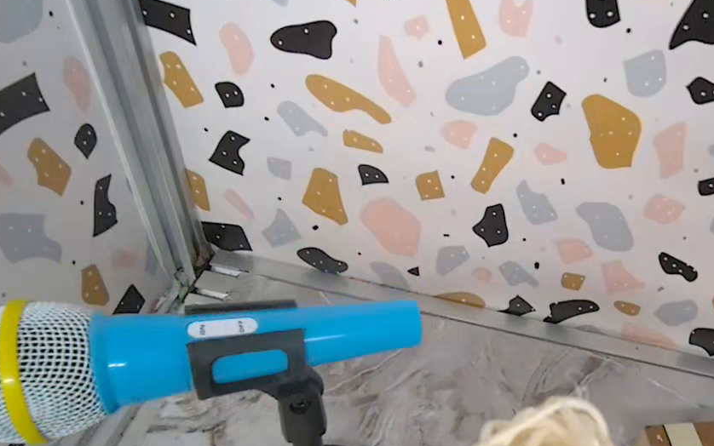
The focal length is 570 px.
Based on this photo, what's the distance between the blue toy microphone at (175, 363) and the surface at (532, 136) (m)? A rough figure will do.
~0.32 meters

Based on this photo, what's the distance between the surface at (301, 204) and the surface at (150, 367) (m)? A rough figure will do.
~0.33 meters

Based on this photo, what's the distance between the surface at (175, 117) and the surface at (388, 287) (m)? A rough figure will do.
~0.23 meters

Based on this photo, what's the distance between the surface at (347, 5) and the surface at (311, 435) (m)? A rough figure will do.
~0.29 meters

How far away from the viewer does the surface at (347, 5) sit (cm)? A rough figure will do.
~45 centimeters

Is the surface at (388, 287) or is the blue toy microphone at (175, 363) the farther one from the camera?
The surface at (388, 287)

